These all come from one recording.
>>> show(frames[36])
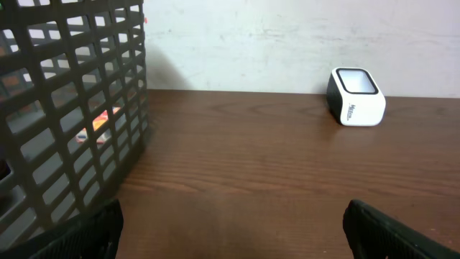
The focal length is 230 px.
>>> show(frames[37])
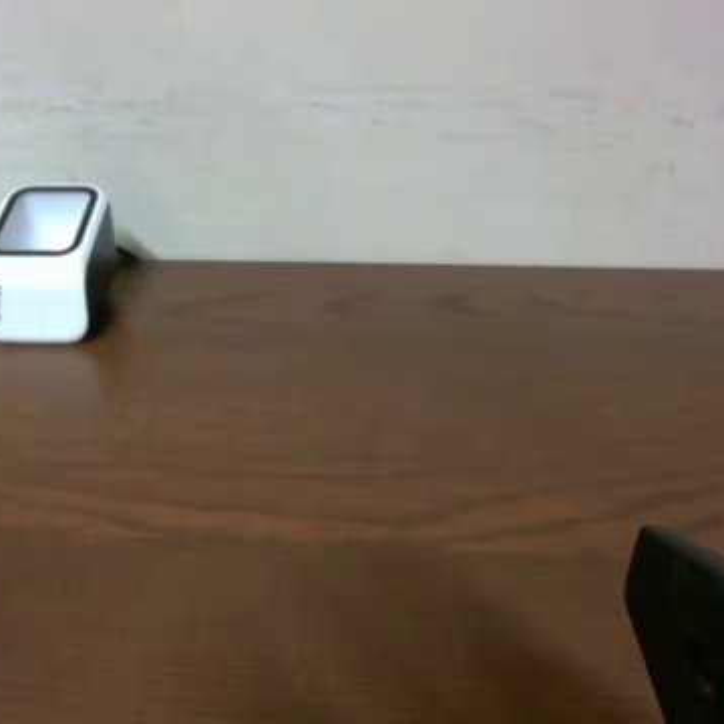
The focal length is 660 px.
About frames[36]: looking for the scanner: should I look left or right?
right
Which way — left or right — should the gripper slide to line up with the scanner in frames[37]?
left
